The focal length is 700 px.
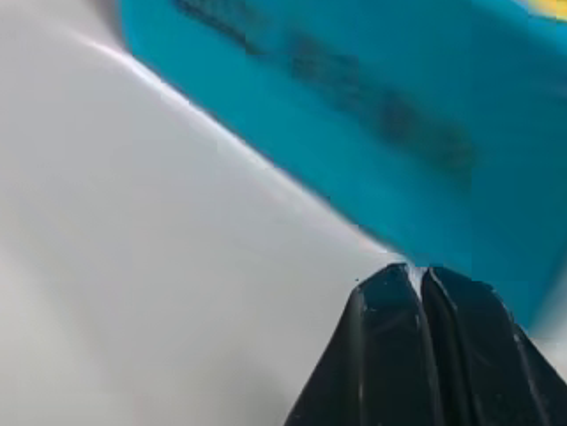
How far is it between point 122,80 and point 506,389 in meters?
0.226

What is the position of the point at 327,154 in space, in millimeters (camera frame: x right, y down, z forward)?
(13, -17, 210)

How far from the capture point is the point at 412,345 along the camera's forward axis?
72 mm

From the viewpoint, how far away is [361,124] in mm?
193

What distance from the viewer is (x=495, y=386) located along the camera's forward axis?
0.066m

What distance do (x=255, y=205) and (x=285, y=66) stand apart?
0.044 m

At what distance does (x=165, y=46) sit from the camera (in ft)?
0.833

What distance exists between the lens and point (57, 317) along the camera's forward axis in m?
0.180

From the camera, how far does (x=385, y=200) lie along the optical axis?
19.8 cm

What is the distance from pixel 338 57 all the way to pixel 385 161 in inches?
1.21

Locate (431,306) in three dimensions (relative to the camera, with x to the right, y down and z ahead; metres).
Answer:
(0.017, 0.011, 0.079)

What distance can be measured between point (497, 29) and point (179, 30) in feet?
0.411

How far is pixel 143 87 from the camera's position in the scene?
0.263m

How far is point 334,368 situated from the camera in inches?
2.93

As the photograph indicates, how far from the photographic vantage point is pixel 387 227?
0.666 feet

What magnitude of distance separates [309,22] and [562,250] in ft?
0.297

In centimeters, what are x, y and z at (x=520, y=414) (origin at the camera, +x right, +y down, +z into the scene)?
(2.2, 1.9, 6.3)
